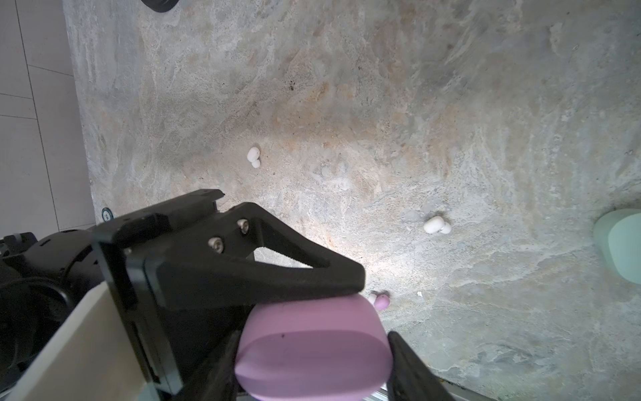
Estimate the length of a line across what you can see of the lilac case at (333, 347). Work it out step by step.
Actual size ≈ 5.4 cm
Edge pixels: (238, 347), (390, 347)
Apparent size = 390 − 238 = 152 px
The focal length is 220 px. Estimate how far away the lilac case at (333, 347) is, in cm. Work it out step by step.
Distance = focal length × actual size / apparent size = 220 × 5.4 / 152 = 7.8 cm
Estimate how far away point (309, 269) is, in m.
0.091
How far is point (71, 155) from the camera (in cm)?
54.6
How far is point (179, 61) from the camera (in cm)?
35.8
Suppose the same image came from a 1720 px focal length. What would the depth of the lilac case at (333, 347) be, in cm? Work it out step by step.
Distance = focal length × actual size / apparent size = 1720 × 5.4 / 152 = 61.1 cm
